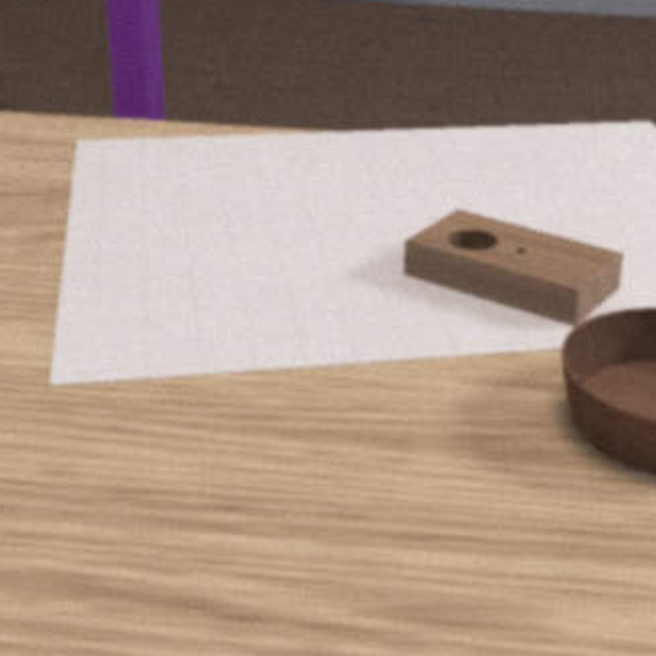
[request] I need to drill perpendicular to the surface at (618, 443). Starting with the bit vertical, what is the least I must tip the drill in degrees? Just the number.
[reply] 76
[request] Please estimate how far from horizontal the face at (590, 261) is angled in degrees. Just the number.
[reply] 1
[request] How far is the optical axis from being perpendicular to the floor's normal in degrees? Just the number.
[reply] 28
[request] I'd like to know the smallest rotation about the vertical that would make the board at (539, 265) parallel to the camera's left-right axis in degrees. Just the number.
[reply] 36
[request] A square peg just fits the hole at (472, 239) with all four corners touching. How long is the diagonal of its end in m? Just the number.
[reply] 0.020
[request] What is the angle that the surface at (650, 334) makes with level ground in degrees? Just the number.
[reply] 77
